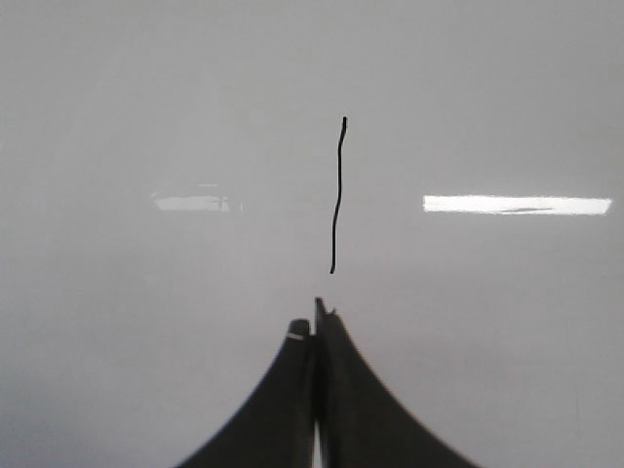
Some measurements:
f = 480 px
Question: What's the range from the camera to the whiteboard at (118, 97)?
A. 0.730 m B. 1.098 m C. 0.485 m
Answer: C.

Question: What's the range from the camera to the point at (144, 250)?
A. 0.469 m B. 0.814 m
Answer: A.

Question: What's the range from the camera to the point at (417, 448)?
A. 0.064 m B. 0.039 m
Answer: A.

